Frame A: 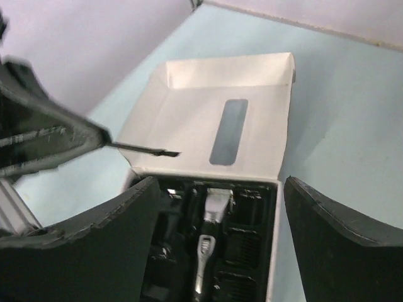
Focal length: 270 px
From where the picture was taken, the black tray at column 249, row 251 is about 369 mm away.
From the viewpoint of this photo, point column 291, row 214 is 132 mm away.
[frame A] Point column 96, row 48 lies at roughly 722 mm from the camera.
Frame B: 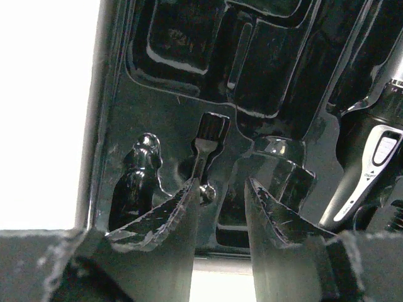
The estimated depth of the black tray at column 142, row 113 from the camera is 132 mm.
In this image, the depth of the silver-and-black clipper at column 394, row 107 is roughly 148 mm.
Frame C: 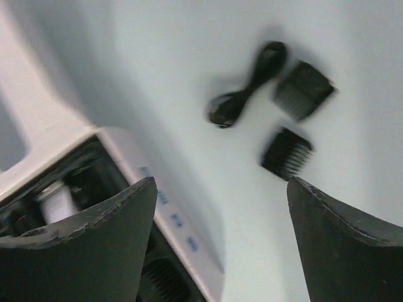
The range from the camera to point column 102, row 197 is 282 mm.
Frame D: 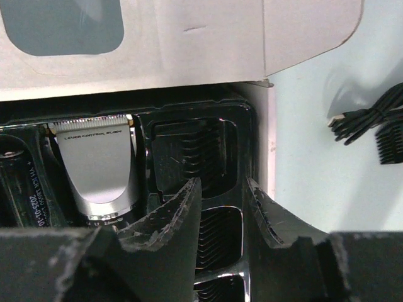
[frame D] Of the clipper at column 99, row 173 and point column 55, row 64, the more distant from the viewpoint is the clipper at column 99, row 173.
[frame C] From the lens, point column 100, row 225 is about 85 mm away.
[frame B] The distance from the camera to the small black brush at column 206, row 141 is 143 mm.
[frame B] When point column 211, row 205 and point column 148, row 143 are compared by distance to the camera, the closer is point column 148, row 143.
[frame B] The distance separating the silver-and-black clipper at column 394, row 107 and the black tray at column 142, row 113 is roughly 141 mm.
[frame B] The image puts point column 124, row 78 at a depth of 124 mm.
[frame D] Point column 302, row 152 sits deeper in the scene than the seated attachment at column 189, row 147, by 83 mm.
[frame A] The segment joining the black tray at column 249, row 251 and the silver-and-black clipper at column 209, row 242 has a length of 61 mm.
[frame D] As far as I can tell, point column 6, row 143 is 136 mm from the camera.
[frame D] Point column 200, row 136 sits 159 mm from the camera.
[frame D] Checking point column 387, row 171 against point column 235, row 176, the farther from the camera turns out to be point column 387, row 171.
